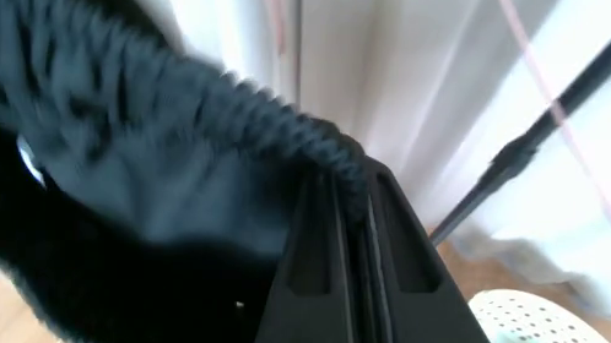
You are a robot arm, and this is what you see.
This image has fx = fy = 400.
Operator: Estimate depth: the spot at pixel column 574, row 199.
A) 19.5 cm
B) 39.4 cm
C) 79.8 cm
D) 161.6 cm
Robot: C
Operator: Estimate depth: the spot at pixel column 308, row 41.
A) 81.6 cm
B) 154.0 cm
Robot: A
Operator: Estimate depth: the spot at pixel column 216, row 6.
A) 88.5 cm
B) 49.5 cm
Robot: A
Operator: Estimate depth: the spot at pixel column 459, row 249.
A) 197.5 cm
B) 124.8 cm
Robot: B
